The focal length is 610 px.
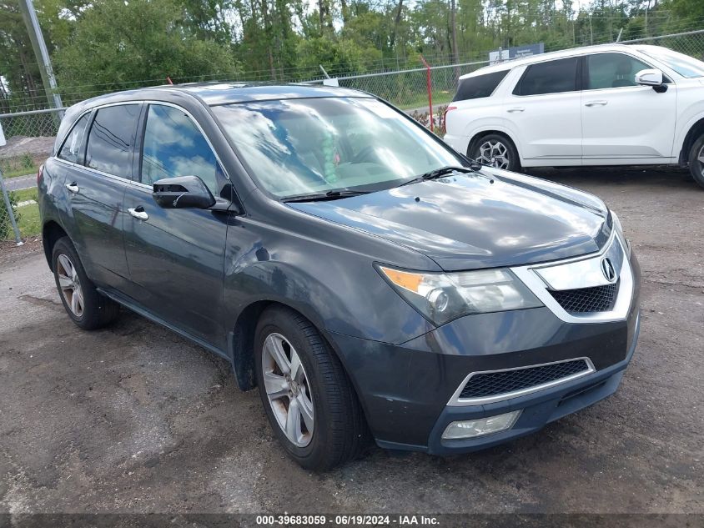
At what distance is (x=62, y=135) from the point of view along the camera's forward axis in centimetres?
498

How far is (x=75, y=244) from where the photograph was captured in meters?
4.65

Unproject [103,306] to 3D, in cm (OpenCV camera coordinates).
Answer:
(-198, 34, 483)

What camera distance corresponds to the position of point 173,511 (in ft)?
8.89

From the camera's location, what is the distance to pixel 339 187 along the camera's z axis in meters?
3.21

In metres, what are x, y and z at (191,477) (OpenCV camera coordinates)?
(-0.78, 1.04, 2.95)

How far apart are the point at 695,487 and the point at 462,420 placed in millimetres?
1066

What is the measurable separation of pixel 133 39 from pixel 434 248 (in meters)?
25.6

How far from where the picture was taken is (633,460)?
9.01 feet

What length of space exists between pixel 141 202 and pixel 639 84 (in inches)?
259

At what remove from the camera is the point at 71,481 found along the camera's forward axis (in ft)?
9.89

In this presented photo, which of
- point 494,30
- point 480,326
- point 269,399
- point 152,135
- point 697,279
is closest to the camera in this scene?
point 480,326

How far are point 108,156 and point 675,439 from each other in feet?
12.7

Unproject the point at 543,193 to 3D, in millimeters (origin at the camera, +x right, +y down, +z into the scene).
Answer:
(1020, -373, 3235)

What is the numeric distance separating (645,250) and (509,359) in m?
4.04

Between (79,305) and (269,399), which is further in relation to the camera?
(79,305)

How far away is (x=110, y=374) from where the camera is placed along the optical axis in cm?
420

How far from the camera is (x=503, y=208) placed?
9.51 ft

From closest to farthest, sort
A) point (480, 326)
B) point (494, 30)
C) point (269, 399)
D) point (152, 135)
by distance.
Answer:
point (480, 326), point (269, 399), point (152, 135), point (494, 30)

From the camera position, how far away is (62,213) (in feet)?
15.4

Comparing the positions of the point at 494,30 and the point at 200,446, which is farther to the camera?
the point at 494,30

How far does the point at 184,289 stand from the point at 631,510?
2.45 metres

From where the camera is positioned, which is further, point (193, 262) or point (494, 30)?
point (494, 30)
